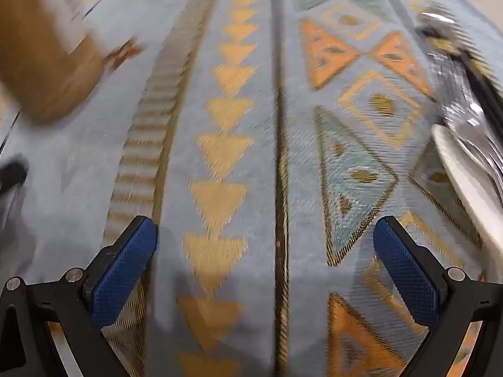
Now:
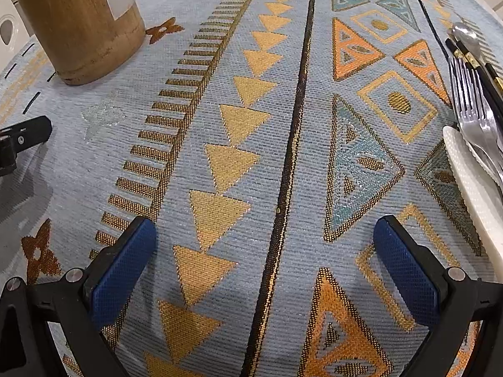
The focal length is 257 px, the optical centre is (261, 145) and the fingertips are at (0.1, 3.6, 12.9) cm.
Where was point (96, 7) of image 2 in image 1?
[48, 41]
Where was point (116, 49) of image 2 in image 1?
[77, 83]
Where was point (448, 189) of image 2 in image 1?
[443, 189]
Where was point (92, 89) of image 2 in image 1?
[59, 130]
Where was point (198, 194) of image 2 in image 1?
[191, 240]
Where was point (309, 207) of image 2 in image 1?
[308, 234]
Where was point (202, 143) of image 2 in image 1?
[185, 182]
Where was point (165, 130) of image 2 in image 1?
[143, 171]
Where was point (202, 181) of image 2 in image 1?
[193, 226]
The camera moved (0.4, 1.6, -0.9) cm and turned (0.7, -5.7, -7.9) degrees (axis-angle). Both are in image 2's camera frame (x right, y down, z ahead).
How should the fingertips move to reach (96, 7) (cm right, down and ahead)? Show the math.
Match in image 1: (48, 41)
Lens distortion: too large to triangulate
Depth by eye: about 13.3 cm
Right of the camera: about -11.6 cm
Down from the camera: about -9.8 cm
From the fingertips = (right, down, depth) - fingertips = (-11.6, -9.8, 13.3) - (0.1, 3.6, 12.9) = (-11.7, -13.4, 0.4) cm
Between the fingers? no
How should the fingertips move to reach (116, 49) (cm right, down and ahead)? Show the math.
Match in image 1: (77, 83)
Lens distortion: large, but it mostly cancels out here
Without the rotation = (77, 83) rotated by (-0.7, 5.7, 7.9) degrees = (123, 69)
Shift in y = 69 - 49 = 20 px
Pixels from centre = 69 - 145 = -76 px
Depth = (focal length * move down - pixels from centre * move ahead) / shift = (257 * 1.6 - (-76) * (-0.9)) / 20 = (411.2 - 68.4) / 20 = 342.8 / 20 = 17.1 cm
Right of the camera: about -11.6 cm
Down from the camera: about -7.7 cm
From the fingertips = (right, down, depth) - fingertips = (-11.6, -7.7, 17.1) - (0.1, 3.6, 12.9) = (-11.7, -11.3, 4.2) cm
Between the fingers? no
